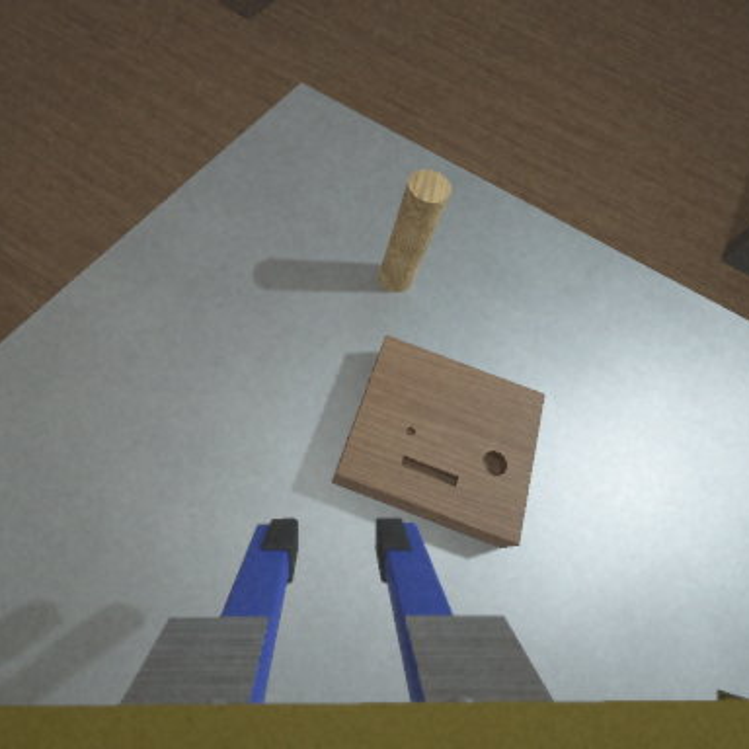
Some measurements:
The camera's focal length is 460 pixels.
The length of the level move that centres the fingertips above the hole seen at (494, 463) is 11.1 centimeters.
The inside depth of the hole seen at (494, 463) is 0.9 centimeters.
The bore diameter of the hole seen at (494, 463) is 1.5 centimeters.
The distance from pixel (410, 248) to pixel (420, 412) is 10.4 centimeters.
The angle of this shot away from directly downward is 27°.
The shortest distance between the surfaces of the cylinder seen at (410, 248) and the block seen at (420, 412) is 5.1 centimeters.
